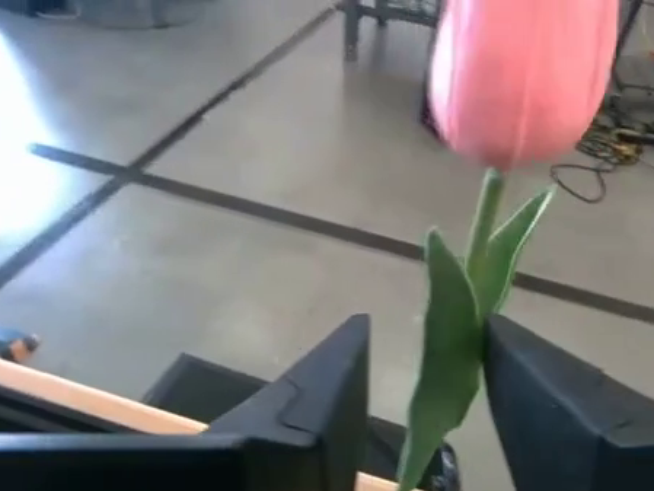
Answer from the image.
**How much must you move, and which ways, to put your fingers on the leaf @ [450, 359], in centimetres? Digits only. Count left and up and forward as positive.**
(-0.3, -0.3, -0.3)

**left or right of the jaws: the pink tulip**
right

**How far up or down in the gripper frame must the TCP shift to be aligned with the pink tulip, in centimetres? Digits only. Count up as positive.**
6.1

